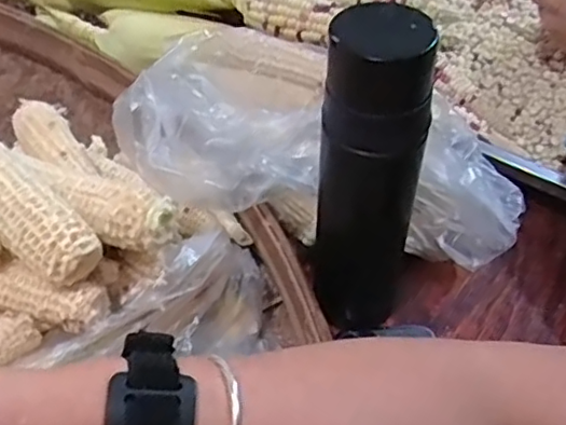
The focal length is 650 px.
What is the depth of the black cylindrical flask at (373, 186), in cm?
42.8
